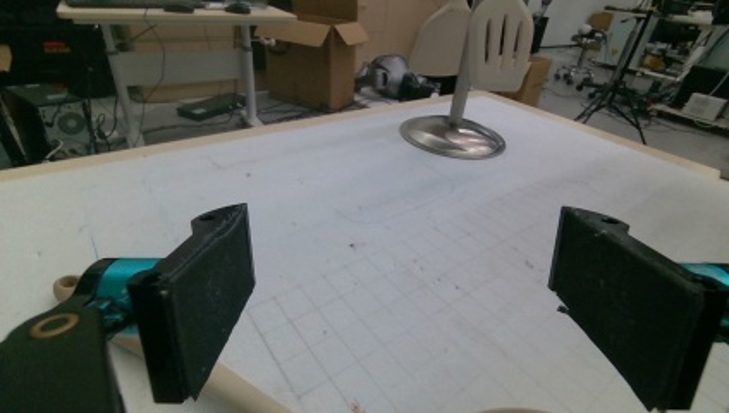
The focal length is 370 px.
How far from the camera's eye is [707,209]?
0.412 metres

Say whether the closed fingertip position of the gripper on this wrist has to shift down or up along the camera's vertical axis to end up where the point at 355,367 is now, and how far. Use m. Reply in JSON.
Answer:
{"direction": "down", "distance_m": 0.086}

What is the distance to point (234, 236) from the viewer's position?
0.085 meters

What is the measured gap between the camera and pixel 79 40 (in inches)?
80.39

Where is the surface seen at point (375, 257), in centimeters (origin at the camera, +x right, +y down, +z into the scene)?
(0.9, 4.1, 29.7)

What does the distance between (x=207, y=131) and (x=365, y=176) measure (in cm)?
182.5

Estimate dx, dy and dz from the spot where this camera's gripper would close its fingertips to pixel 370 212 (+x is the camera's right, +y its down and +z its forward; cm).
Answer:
(-0.4, -0.1, 23.8)

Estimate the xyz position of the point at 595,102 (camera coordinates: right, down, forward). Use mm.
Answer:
(1623, -728, 2605)

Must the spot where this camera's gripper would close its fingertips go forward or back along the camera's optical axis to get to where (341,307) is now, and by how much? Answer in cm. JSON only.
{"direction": "forward", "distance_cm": 13.8}

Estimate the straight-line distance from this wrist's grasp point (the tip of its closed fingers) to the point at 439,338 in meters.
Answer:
0.149

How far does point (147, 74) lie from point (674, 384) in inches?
80.04

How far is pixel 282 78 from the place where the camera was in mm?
2438

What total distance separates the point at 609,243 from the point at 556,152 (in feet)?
1.623

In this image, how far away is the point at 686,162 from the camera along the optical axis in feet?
1.832

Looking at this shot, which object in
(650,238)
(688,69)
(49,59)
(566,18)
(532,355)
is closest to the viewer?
(532,355)

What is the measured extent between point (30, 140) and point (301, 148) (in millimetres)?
1481

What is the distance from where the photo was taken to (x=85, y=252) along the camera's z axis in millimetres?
276

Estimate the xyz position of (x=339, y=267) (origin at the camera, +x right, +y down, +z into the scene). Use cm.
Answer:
(-1.9, 4.7, 28.5)

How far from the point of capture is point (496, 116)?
62.5 cm

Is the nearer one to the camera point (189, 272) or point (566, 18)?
point (189, 272)

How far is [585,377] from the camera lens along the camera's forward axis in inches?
8.68

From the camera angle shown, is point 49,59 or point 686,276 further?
point 49,59

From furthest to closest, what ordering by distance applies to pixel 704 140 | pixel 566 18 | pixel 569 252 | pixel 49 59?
pixel 566 18, pixel 704 140, pixel 49 59, pixel 569 252

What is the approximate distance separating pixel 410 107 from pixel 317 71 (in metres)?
1.822

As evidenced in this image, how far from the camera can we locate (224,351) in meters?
0.217

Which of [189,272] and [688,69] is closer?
[189,272]

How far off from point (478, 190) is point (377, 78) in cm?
235.5
